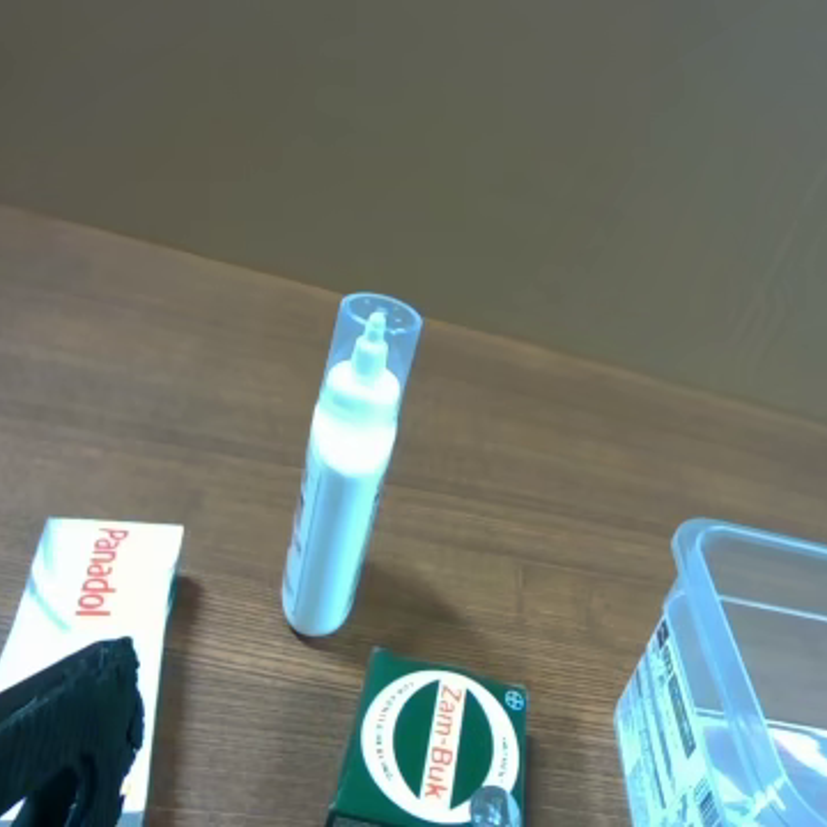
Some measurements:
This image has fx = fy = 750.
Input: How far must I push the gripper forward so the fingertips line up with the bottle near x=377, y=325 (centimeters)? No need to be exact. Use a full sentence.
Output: Counting only the direction the gripper points, the bottle near x=377, y=325 is ahead of the jaw tips by 17 centimeters.
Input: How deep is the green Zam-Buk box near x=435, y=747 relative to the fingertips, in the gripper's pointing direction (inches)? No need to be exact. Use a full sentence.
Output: The remaining forward travel before the fingers are even with the green Zam-Buk box near x=435, y=747 is 4 inches.
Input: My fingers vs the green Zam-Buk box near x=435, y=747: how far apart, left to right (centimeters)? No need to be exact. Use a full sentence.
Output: The lateral move that lines the hand up with the green Zam-Buk box near x=435, y=747 is 2 centimeters to the left.
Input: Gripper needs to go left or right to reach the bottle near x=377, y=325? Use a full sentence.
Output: To grasp the bottle near x=377, y=325, the jaws have to slide left.
